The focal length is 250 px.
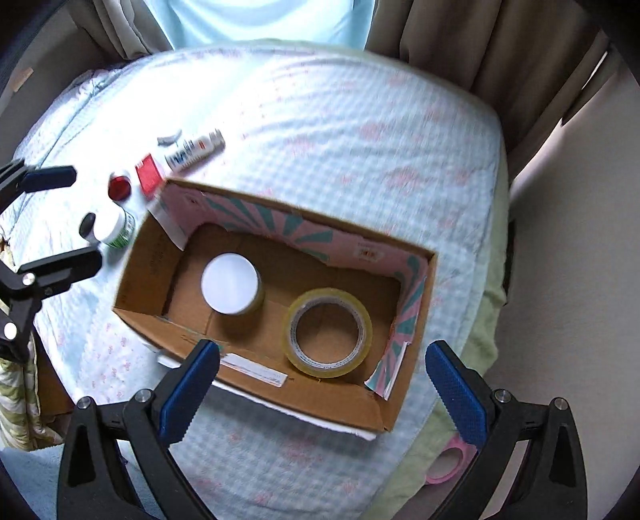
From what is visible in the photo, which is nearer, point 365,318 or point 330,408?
point 330,408

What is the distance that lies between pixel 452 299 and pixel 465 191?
180mm

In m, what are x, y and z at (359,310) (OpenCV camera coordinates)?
(0.041, 0.039, 0.255)

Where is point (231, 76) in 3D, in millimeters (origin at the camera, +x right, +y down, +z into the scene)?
(-216, -476, 421)

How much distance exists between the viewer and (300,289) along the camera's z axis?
30.1cm

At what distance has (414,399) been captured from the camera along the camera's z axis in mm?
256

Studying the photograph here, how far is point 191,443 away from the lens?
0.243 m

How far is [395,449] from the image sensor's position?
0.241 m

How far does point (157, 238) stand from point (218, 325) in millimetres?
136

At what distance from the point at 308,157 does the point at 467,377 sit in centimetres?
35.9

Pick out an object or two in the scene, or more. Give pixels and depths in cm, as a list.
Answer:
- white bottle (116, 227): 29.1 cm
- bed (340, 132): 36.0 cm
- round white lid (230, 283): 26.4 cm
- cardboard box (412, 332): 19.8 cm

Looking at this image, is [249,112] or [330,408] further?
[249,112]

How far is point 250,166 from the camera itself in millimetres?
351

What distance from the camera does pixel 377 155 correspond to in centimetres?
34.8

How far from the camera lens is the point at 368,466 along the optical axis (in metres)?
0.236

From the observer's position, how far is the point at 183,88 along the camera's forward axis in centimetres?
42.3

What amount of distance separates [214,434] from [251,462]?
6.0 centimetres

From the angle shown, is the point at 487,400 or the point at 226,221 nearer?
the point at 487,400
